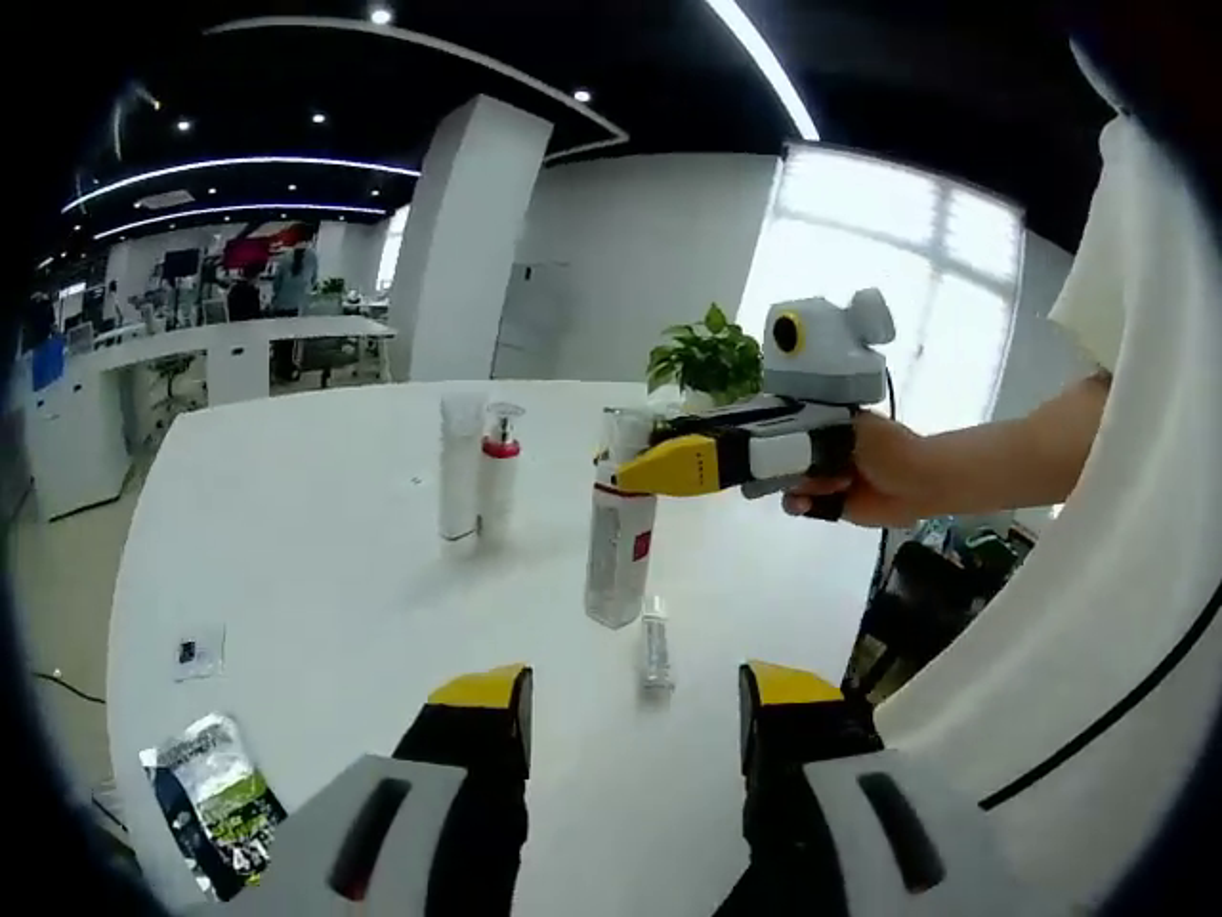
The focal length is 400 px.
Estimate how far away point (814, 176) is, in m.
1.916
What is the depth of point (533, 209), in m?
3.182
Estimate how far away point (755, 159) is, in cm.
207.8
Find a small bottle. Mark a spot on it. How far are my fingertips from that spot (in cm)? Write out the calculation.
Where the fingertips would meet: at (621, 639), depth ≈ 12.4 cm
Small bottle: at (621, 520), depth ≈ 19.8 cm
Ahead = object depth - fingertip depth = 19.8 - 12.4 = 7.4 cm
Right of the fingertips ≈ -0.1 cm
Down from the fingertips ≈ -3.2 cm
Total distance = √(ahead² + right² + down²) = √(7.4² + (-0.1)² + (-3.2)²) = 8.1 cm
